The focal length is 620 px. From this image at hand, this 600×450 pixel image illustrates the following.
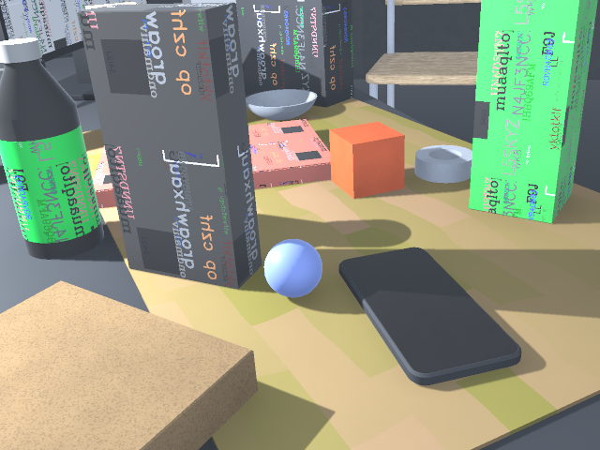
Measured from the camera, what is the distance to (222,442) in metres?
0.311

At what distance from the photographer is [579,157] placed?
8.425 ft

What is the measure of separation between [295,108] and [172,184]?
0.406 meters

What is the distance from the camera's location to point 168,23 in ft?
1.233

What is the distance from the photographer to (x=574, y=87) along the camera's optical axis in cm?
47.6

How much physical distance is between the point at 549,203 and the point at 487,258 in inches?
3.29

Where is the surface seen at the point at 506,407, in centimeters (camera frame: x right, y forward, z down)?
(10.6, 32.1, 9.4)

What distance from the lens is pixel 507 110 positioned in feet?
1.608

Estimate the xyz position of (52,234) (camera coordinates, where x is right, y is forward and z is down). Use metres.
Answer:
(-0.199, 0.500, 0.008)

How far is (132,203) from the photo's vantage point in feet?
1.477

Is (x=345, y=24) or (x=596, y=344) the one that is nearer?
(x=596, y=344)

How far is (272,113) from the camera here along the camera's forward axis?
0.808 m

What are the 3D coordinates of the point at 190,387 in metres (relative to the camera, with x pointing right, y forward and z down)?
(-0.054, 0.306, 0.080)

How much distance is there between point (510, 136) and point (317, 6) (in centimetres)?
41.9

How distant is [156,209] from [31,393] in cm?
16.6

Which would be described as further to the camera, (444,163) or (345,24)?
(345,24)

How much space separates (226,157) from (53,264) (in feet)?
0.635

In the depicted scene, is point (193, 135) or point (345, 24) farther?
point (345, 24)

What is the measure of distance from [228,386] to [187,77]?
0.189 m

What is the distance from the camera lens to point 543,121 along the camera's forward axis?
0.478 m

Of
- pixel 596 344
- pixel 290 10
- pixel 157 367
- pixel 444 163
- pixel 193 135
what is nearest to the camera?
pixel 157 367

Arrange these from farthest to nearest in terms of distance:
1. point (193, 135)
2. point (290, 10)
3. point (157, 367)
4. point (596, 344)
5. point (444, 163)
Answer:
1. point (290, 10)
2. point (444, 163)
3. point (193, 135)
4. point (596, 344)
5. point (157, 367)

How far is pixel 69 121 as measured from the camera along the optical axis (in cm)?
48.2
